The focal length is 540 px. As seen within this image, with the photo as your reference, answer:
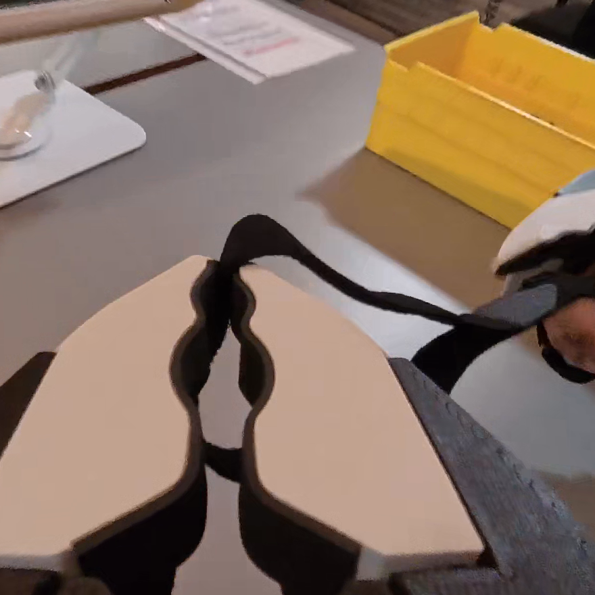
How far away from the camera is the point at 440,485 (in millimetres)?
75

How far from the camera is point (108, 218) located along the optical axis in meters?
0.416

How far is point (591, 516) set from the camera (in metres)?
0.340

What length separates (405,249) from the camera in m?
0.483

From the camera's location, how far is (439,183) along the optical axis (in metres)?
0.558

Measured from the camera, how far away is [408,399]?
3.48 inches

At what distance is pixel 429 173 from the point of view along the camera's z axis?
56.0 centimetres
